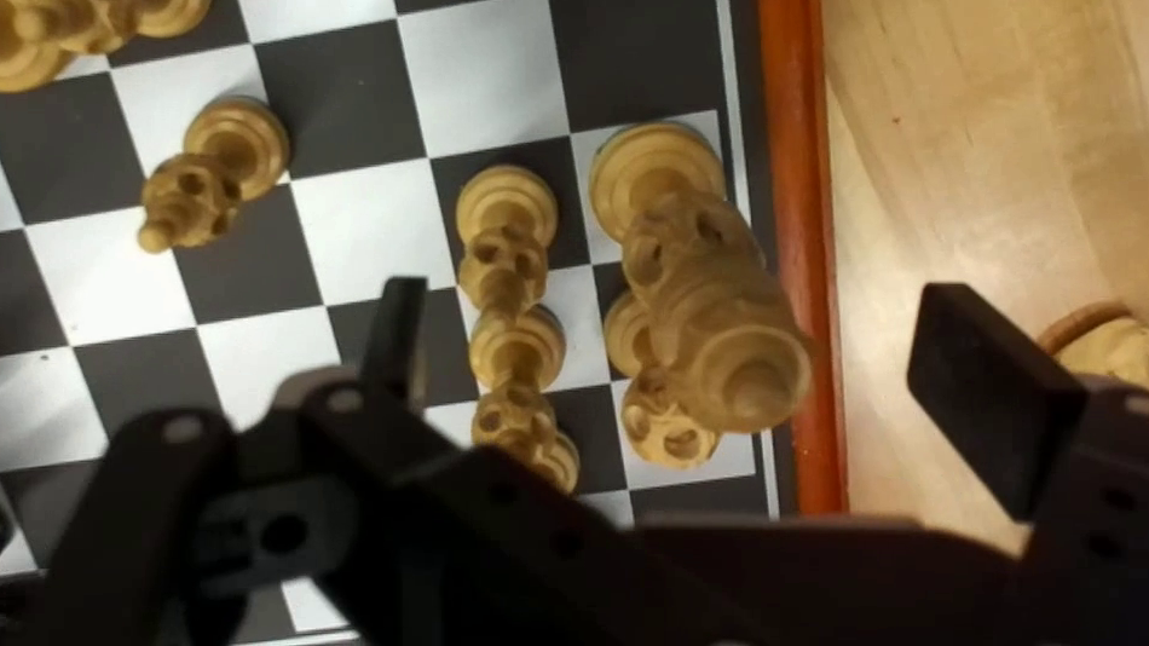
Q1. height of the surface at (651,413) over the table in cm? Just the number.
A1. 8

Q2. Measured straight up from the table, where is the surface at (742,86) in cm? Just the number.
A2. 2

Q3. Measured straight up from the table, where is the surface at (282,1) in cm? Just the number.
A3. 2

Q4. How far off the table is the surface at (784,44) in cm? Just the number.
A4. 2

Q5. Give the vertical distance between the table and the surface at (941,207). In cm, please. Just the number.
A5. 0

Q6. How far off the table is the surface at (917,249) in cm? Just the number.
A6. 0

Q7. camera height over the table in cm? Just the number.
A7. 25

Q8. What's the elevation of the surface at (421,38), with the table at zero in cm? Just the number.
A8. 2

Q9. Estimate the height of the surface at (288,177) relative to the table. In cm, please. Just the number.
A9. 2

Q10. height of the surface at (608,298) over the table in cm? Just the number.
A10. 2

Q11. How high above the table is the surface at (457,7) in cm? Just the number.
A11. 2

